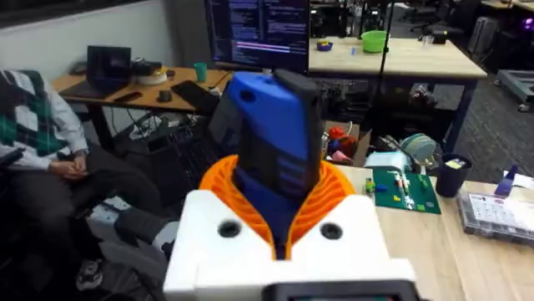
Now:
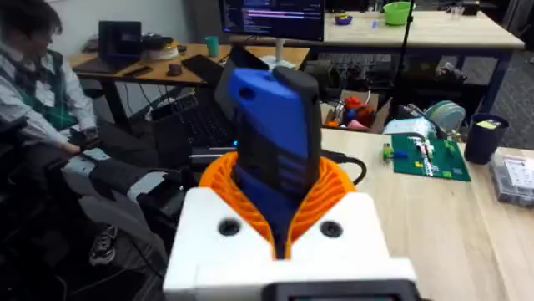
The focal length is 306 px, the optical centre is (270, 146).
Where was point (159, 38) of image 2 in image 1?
[149, 63]
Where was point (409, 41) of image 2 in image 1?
[385, 70]
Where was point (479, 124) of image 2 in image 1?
[447, 163]
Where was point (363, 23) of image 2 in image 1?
[342, 50]
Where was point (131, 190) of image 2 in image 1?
[156, 240]
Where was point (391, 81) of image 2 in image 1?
[369, 103]
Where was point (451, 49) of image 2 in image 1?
[423, 78]
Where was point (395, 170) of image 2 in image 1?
[377, 204]
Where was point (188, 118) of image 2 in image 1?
[185, 151]
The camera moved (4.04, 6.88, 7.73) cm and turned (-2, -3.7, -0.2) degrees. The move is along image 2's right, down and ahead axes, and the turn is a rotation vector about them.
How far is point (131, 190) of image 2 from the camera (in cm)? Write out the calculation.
In image 1: (156, 240)
Lens distortion: small
With the camera's turn undone = (156, 240) rotated by (2, 3.7, 0.2) degrees = (179, 226)
Shift in x = 179 - 131 = 48 px
Pixels from centre = 179 - 270 = -91 px
Depth = (focal length · move right - pixels from centre · move ahead) / shift = (306 · 4.04 - (-91) · 7.73) / 48 = (1236.24 - (-703.43)) / 48 = 1939.67 / 48 = 40.4 cm
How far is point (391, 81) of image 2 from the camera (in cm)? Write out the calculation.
In image 1: (369, 103)
Lens distortion: small
With the camera's turn undone = (369, 103) rotated by (2, 3.7, 0.2) degrees = (392, 91)
Shift in y = 91 - 81 = 10 px
Pixels from centre = 91 - 146 = -55 px
Depth = (focal length · move down - pixels from centre · move ahead) / shift = (306 · 6.88 - (-55) · 7.73) / 10 = (2105.28 - (-425.15)) / 10 = 2530.43 / 10 = 253.0 cm
